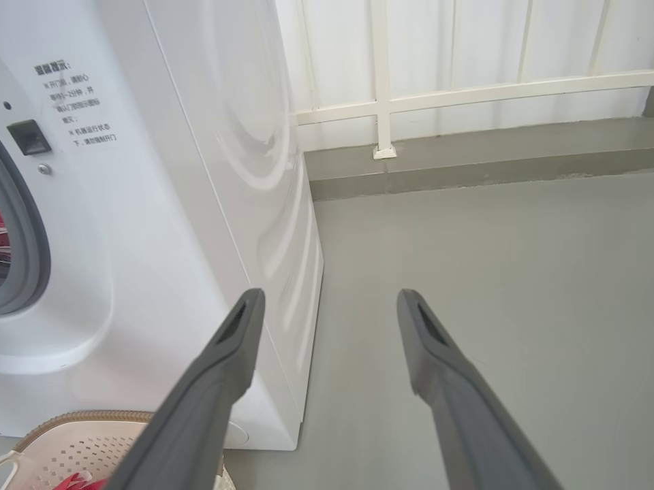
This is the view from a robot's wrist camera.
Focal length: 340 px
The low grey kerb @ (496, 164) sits 930 mm from the camera.
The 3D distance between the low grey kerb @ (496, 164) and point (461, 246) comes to 327 mm.
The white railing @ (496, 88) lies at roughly 922 mm from the camera.
